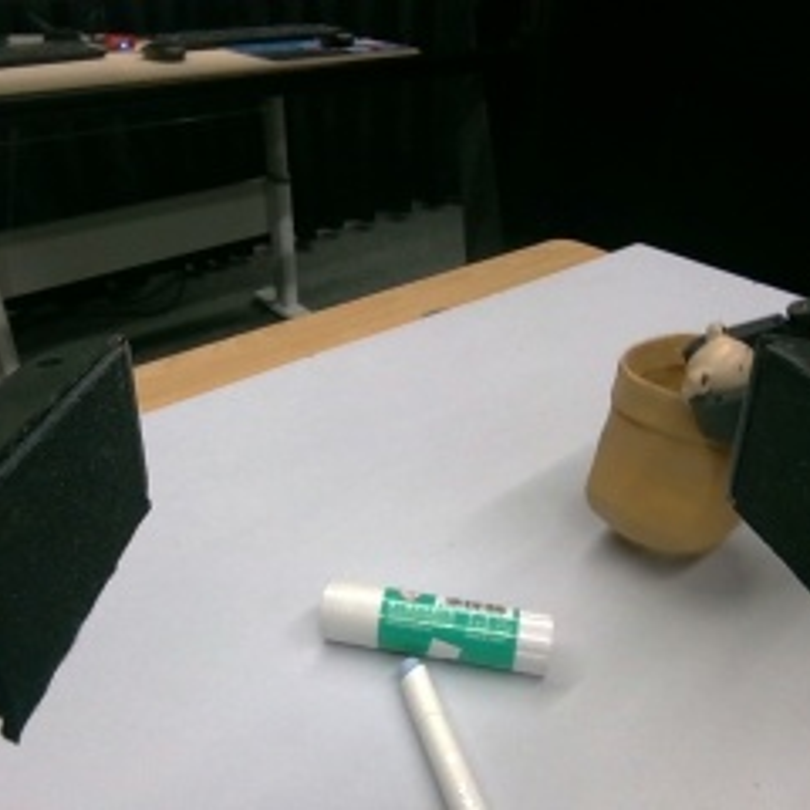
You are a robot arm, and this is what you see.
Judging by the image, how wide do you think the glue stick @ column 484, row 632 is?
2 centimeters.
